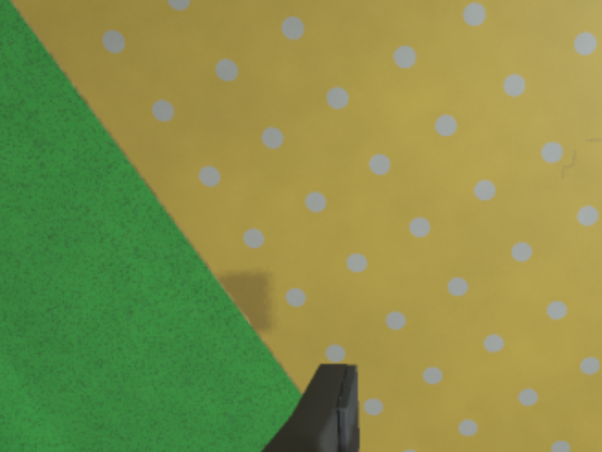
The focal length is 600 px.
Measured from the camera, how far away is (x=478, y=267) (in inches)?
7.91

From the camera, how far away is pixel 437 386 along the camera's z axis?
219 millimetres

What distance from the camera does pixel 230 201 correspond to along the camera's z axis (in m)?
0.213

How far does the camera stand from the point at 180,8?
0.196 metres

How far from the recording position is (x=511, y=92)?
0.179m

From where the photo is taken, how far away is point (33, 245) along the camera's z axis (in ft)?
3.387

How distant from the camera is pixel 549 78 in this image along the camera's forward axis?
0.175 meters

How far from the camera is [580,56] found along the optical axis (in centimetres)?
17.0

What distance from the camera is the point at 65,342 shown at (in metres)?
1.079
